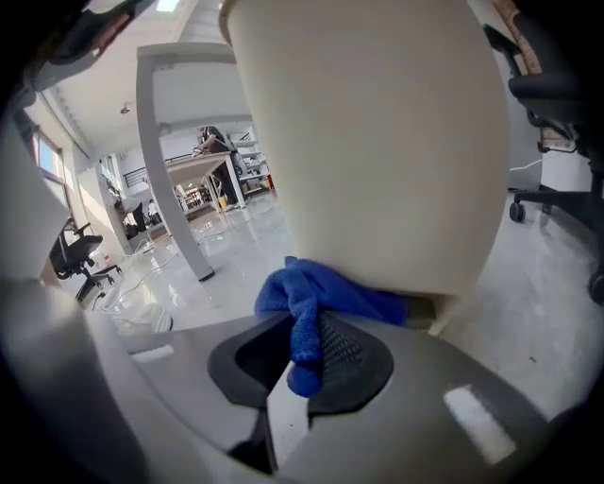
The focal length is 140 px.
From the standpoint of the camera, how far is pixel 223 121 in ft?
2.249

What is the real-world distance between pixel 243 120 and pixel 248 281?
105.1 centimetres

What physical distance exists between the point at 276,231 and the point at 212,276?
314mm

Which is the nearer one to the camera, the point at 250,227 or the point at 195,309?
the point at 195,309

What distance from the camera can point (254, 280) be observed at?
0.318 meters

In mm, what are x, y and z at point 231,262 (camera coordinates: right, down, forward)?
(-239, 81, 428)

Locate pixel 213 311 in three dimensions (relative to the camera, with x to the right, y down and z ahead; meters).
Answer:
(-0.186, 0.151, 0.242)

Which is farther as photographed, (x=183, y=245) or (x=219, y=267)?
(x=219, y=267)

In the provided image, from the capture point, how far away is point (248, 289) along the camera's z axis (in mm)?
288

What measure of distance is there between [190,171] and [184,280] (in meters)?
1.663

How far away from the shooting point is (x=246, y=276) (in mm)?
338

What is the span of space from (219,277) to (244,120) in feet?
3.347

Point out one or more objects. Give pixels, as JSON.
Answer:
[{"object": "blue cloth", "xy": [317, 301]}]

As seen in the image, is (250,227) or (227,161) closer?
(250,227)

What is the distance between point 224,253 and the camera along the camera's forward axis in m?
0.508

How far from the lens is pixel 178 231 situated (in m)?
0.290

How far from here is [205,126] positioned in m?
0.626

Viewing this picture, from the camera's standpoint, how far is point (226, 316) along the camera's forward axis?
227 mm
